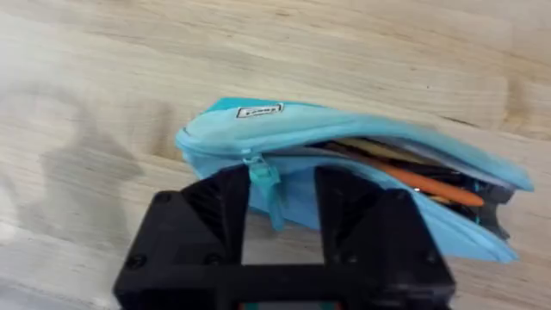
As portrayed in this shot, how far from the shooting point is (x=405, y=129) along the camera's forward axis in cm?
19.6

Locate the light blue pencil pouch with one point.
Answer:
[297,178]

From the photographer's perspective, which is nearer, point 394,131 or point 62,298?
point 394,131

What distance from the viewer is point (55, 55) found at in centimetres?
28.1

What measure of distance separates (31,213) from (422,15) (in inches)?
14.95

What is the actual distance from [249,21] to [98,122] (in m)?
0.160

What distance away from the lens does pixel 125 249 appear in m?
0.271

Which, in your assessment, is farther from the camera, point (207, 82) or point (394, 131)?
point (207, 82)

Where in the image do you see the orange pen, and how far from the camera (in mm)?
[413,182], 221 mm

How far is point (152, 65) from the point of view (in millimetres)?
277

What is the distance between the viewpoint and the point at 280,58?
0.272 metres

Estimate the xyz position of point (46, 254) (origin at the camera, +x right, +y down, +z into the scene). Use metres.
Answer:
(-0.203, 0.091, 0.274)

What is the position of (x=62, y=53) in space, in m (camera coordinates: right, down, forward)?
(-0.194, -0.087, 0.281)

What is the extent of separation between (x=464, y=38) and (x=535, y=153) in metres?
0.112

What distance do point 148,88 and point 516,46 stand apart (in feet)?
1.036

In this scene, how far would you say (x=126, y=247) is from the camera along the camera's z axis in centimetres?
27.1

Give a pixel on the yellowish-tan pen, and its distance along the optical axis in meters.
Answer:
[370, 149], 0.221 meters

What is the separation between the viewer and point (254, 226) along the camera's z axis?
267 millimetres

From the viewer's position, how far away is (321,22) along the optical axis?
0.272 m
